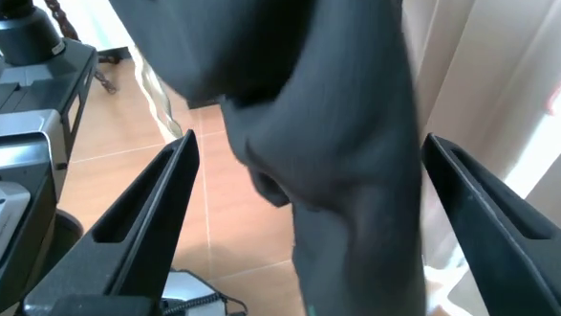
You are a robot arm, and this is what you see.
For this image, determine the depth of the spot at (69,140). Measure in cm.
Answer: 45.8 cm
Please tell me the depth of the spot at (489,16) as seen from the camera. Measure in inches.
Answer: 24.5 in
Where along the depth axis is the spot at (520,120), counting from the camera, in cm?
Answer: 62.4 cm
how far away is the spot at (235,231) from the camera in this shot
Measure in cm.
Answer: 126.1 cm
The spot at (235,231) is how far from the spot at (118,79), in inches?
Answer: 61.3 in
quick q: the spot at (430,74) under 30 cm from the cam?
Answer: no
